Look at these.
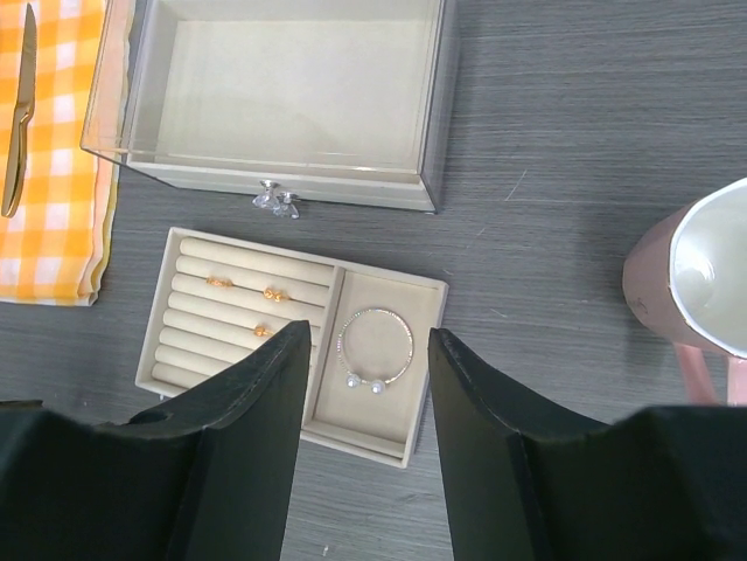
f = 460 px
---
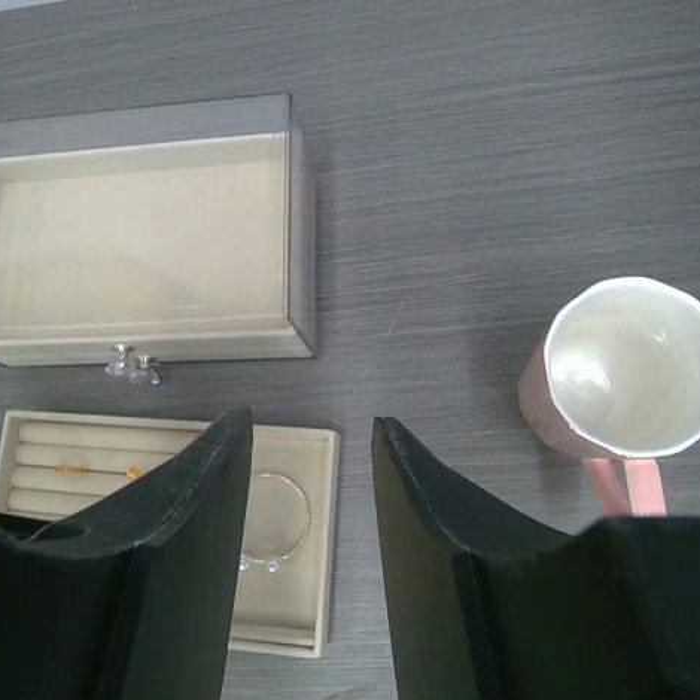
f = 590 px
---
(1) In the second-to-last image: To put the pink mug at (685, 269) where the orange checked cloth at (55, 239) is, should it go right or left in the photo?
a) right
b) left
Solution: b)
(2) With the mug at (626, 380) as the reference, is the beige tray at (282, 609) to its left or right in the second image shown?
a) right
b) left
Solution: b)
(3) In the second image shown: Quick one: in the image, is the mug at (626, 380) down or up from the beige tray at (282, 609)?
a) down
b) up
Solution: b)
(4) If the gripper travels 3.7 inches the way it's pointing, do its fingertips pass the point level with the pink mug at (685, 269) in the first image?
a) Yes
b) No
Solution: b)
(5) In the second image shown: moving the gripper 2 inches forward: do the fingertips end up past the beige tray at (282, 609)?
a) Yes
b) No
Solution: a)
